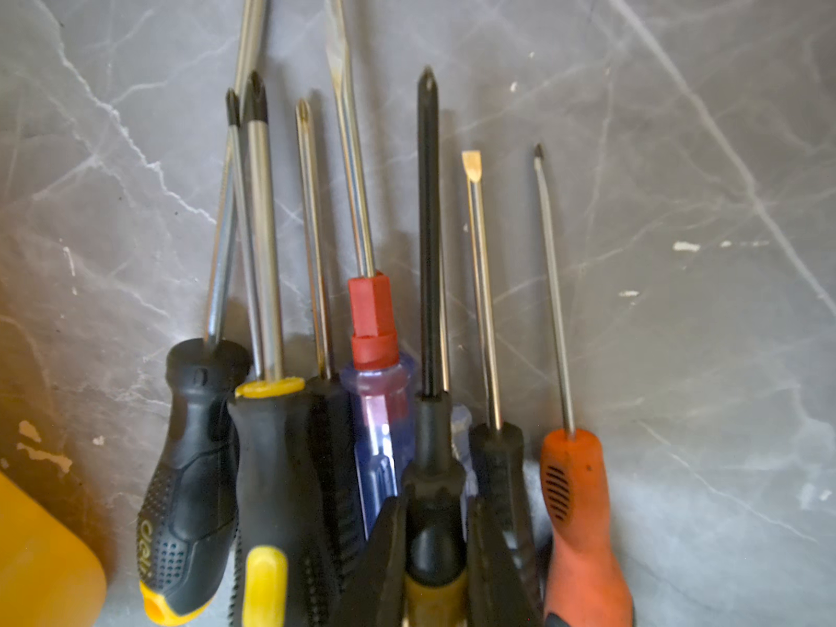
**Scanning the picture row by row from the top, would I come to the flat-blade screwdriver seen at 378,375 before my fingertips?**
Yes

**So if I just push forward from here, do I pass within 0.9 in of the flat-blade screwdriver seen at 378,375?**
No

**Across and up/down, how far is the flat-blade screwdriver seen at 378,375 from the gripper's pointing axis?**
0.5 in to the left, 1.3 in up

